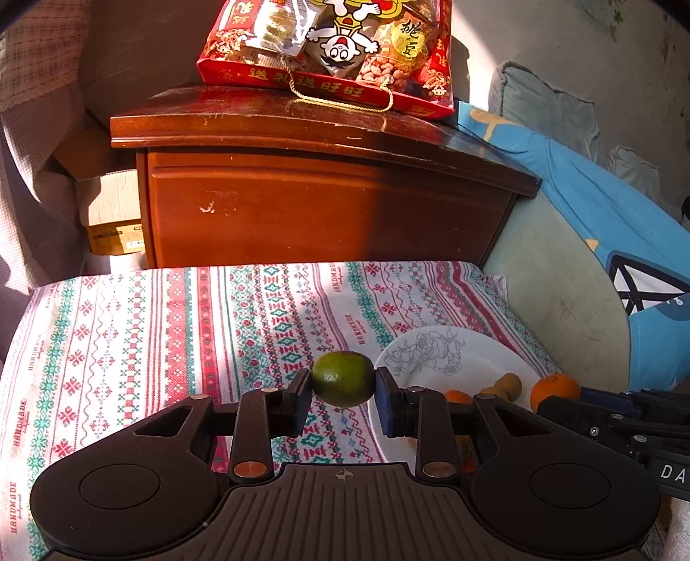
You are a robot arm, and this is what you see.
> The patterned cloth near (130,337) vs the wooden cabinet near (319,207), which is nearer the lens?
patterned cloth
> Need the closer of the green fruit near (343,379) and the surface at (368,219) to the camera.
green fruit near (343,379)
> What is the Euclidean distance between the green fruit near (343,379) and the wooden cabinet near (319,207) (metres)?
0.228
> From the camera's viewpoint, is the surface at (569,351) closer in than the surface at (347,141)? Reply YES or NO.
NO.
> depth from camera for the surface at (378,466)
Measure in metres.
0.062
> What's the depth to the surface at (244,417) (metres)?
0.082
